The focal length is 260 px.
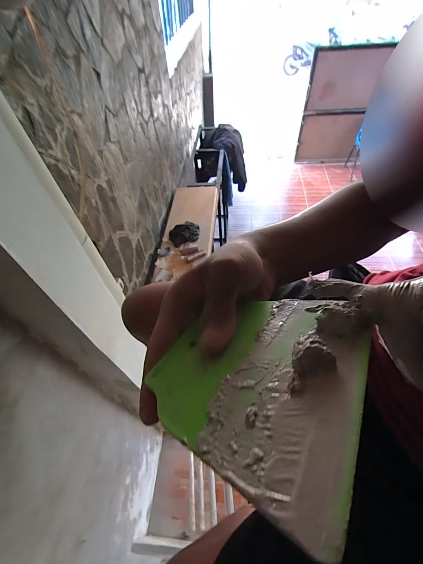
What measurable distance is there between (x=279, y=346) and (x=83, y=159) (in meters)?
0.94

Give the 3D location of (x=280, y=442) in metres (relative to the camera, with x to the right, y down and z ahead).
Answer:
(0.026, 0.062, 0.100)

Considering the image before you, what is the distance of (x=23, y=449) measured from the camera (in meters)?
0.69

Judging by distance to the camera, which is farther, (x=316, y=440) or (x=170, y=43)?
(x=170, y=43)

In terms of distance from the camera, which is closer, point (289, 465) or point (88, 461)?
point (289, 465)

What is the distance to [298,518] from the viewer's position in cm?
7.9

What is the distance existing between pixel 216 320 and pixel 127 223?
3.771ft

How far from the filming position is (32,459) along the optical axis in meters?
0.72

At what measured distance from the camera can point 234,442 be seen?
0.10 metres

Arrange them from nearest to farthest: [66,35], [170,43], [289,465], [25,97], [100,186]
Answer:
[289,465] < [25,97] < [66,35] < [100,186] < [170,43]

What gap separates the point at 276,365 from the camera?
5.24 inches

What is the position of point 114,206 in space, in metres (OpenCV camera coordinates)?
(-0.396, -0.307, 1.076)

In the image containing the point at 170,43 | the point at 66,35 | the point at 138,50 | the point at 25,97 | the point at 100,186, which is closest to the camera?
the point at 25,97

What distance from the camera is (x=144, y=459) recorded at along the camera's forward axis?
1.65 m

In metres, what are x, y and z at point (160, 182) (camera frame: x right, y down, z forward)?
(-0.333, -0.652, 1.725)

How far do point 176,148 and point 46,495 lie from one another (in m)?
2.21

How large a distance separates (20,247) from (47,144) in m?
0.38

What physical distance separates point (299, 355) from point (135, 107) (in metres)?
1.49

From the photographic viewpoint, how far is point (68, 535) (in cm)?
88.2

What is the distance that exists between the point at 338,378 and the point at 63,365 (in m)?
0.92

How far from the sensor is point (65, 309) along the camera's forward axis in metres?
0.61

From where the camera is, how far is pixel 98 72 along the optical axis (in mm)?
917
